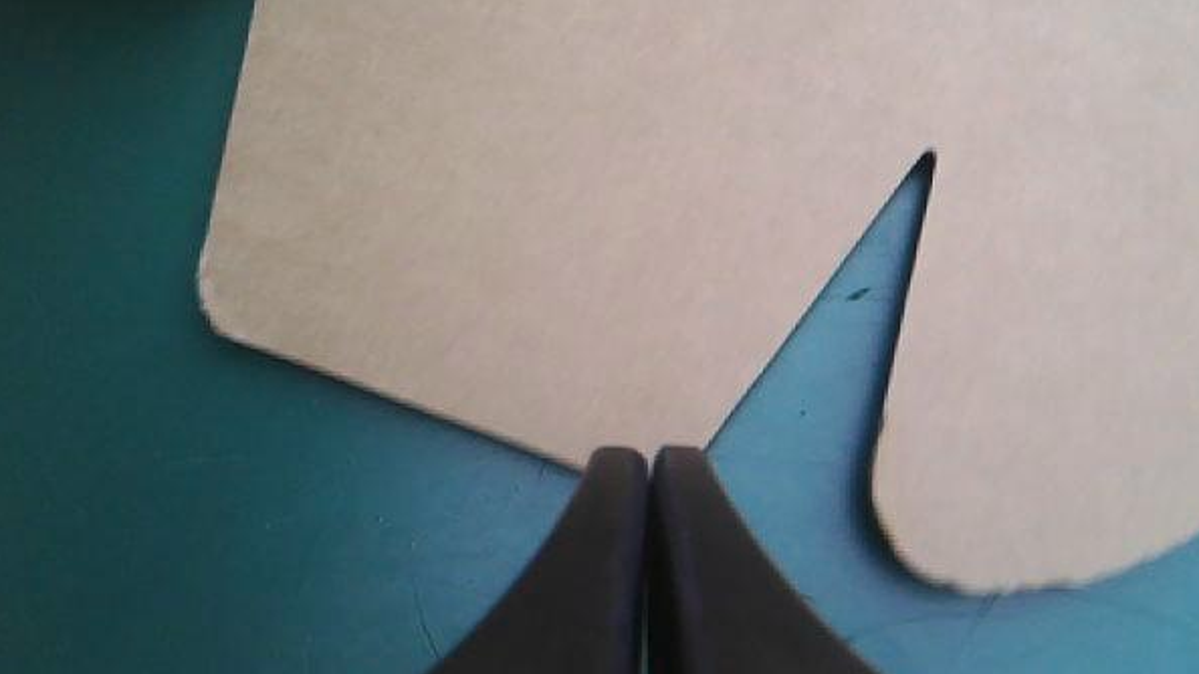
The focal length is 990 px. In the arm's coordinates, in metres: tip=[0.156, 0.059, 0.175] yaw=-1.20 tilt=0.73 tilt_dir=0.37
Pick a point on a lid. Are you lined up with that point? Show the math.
Lid: pixel (600, 122)
Spot straight below the gripper: (636, 568)
Gap right in the image ~ -0.010 m
Gap up in the image ~ 0.106 m
Image right, in the arm's axes = (cos(yaw), sin(yaw)) = (cos(-1.20), sin(-1.20)) = (0.362, -0.932)
Image up, in the arm's axes = (-sin(yaw), cos(yaw)) = (0.932, 0.362)
Move = gap right * image right + gap up * image up = -0.010 * (0.362, -0.932) + 0.106 * (0.932, 0.362) = (0.095, 0.048) m
New position = tip + move = (0.156, 0.059) + (0.095, 0.048) = (0.251, 0.107) m
Distance to move = sqrt(0.095**2 + 0.048**2) = 0.106 m
Lined up (within 0.02 m)? 0.106 >= 0.02, so no
